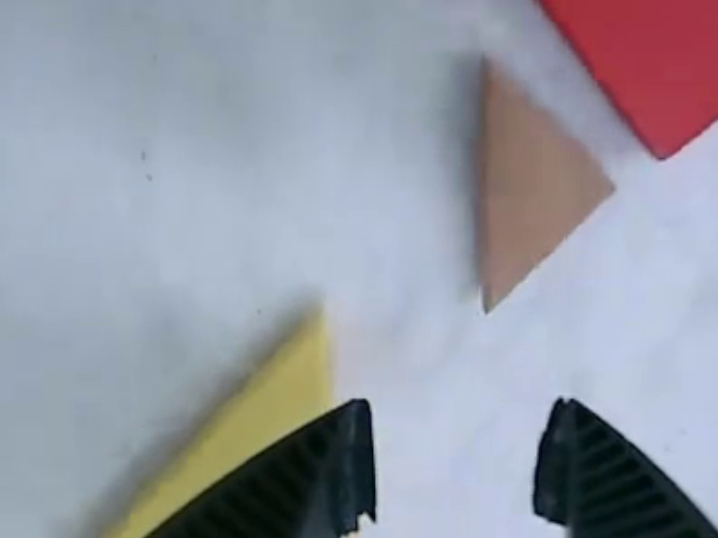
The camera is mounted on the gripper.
I want to know how far pixel (501, 296) is from the camera.
6.5 in
Quick one: pixel (682, 352) nearer the lens than pixel (651, 129)? Answer yes or no.
No
What's the distance between pixel (702, 48) and pixel (508, 113)?
1.4 in
i need the depth for pixel (240, 529)
3.9 in
How far back from the lens is pixel (508, 113)?
6.0 in
